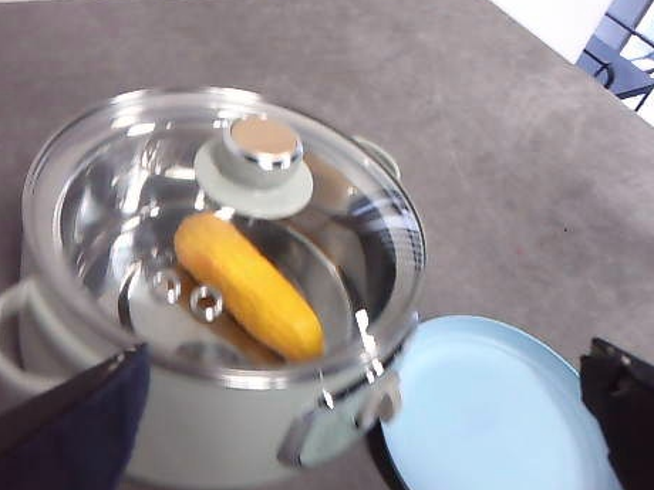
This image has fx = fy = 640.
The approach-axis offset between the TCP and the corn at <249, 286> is 28 centimeters.
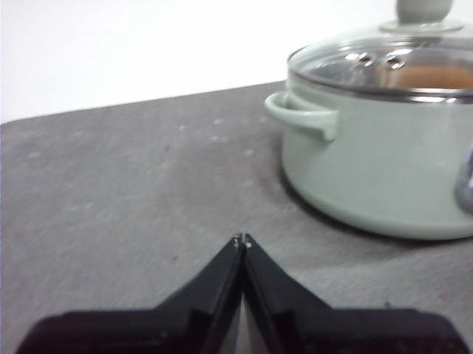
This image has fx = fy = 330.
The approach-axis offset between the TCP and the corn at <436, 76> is 27 centimeters.
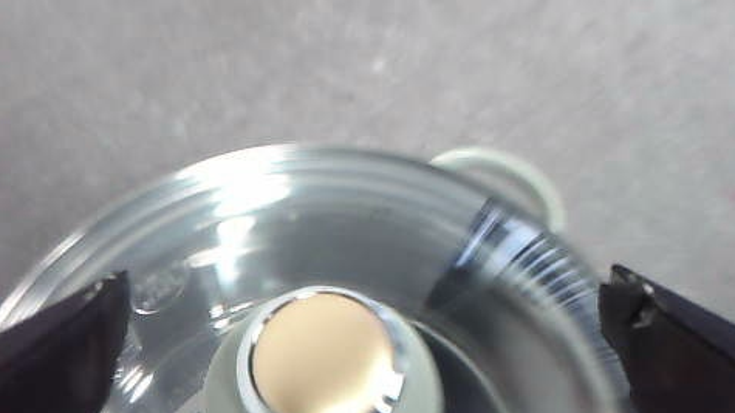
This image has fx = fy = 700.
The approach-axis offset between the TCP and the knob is 4 centimeters.
